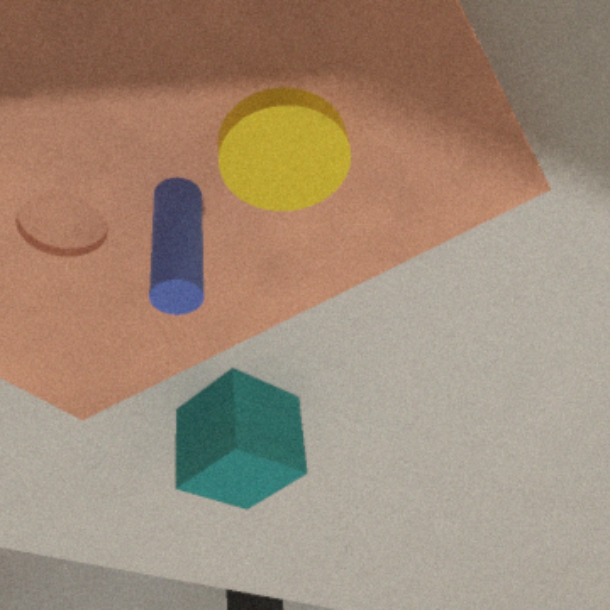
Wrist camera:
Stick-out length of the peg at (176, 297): 3.4 centimeters
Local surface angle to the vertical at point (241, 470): 90°
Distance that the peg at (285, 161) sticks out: 0.7 centimeters
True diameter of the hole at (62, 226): 2.2 centimeters
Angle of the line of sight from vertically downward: 50°
